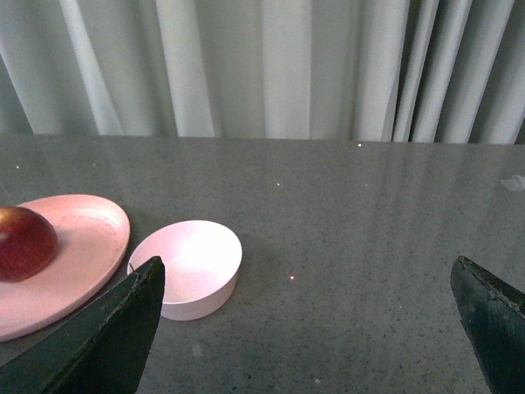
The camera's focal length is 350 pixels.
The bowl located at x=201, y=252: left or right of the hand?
Measured against the claw, the bowl located at x=201, y=252 lies left.
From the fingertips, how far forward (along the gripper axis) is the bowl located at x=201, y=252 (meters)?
The gripper's remaining advance to be level with the bowl located at x=201, y=252 is 0.259 m.
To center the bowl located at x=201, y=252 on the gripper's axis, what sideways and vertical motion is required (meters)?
To center the bowl located at x=201, y=252 on the tool axis, the gripper moves 0.106 m left and 0.215 m down.
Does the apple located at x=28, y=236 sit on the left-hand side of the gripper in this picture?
Yes
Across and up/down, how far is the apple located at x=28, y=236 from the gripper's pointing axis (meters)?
In the gripper's own frame, pointing the fingers straight at the apple located at x=28, y=236 calls for a shift of 0.293 m left and 0.173 m down.
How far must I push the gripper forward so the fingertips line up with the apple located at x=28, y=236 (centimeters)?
For the fingertips to be even with the apple located at x=28, y=236, the arm must advance 23.3 cm.
